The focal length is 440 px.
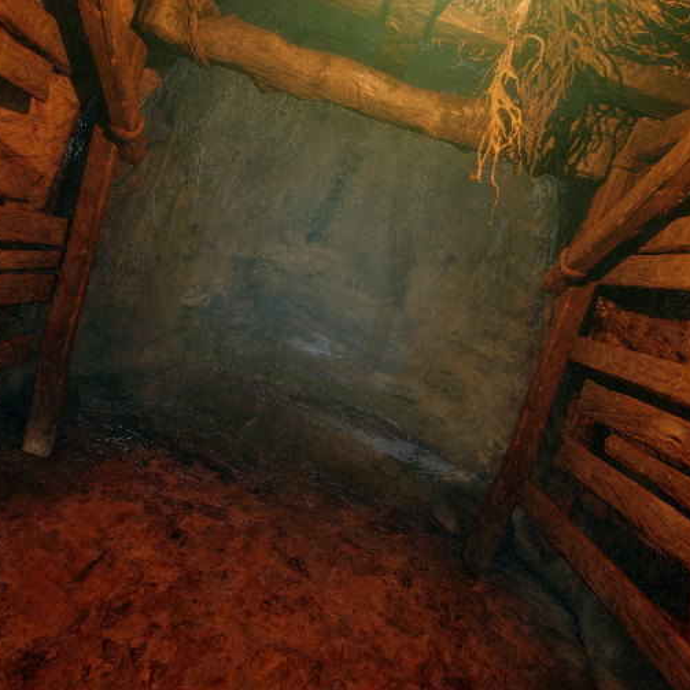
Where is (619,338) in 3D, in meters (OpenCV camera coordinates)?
(2.37, -0.07, 3.90)

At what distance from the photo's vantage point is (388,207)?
1211 cm

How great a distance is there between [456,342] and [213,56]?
17.9 feet

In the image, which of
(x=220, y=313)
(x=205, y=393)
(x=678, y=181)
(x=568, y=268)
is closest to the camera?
(x=678, y=181)

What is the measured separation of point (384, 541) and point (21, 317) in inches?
161

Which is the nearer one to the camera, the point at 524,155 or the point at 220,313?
the point at 524,155

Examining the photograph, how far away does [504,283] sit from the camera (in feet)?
21.3

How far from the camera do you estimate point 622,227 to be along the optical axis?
3213mm

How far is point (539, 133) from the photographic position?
2.79 meters

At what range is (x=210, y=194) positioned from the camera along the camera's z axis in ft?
27.1

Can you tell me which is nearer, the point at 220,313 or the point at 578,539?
the point at 578,539

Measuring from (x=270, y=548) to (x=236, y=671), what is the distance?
1150 mm

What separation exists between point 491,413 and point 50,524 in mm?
5206

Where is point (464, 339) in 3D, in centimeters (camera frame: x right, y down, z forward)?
(195, -10, 728)

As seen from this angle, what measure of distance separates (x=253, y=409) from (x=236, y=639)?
3.71 m

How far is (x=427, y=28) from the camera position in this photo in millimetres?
3114

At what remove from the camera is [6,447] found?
12.5 ft

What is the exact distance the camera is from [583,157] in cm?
358

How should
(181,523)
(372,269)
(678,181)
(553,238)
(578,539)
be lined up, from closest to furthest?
(678,181)
(578,539)
(181,523)
(553,238)
(372,269)

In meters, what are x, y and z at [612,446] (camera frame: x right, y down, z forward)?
(1.86, 0.70, 3.16)

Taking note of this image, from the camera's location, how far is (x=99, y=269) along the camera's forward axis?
542 centimetres

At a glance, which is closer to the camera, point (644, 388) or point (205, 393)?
point (644, 388)

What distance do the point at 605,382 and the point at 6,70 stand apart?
198 inches
